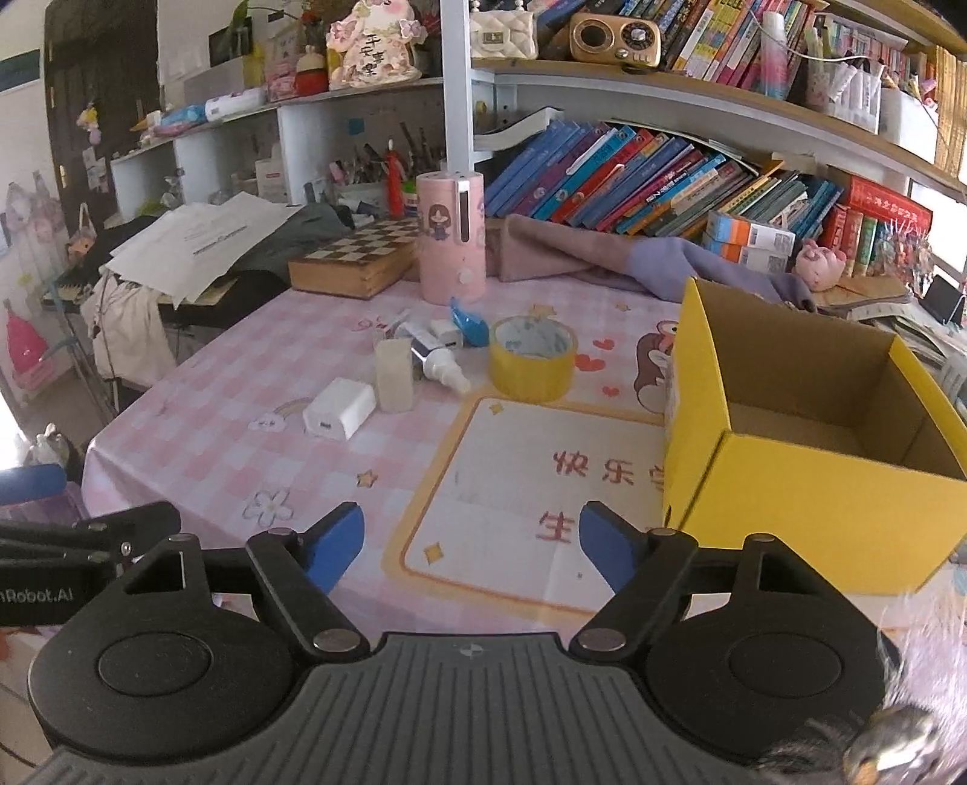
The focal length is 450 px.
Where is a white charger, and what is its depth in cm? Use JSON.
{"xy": [339, 416], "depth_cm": 35.0}
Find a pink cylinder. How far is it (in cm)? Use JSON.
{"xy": [451, 237], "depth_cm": 51.0}
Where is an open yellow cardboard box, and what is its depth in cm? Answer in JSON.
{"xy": [810, 477], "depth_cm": 18.1}
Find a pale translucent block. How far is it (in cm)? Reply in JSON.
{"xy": [394, 375], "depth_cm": 37.4}
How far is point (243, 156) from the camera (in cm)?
106.8
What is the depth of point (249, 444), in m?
0.360
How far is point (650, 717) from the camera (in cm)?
4.1
